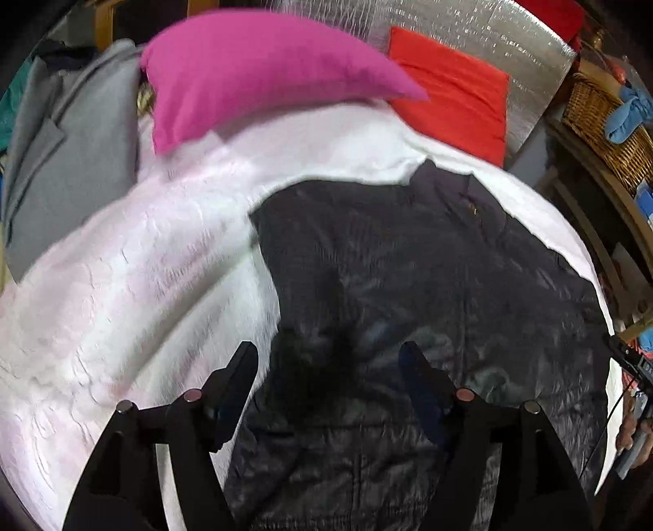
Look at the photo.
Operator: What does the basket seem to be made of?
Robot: Woven wicker
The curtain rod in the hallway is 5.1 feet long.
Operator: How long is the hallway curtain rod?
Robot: The hallway curtain rod is 5.1 feet long.
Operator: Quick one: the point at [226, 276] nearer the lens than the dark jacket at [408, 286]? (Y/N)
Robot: N.
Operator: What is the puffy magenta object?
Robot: A pillow
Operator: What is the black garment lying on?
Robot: A white blanket
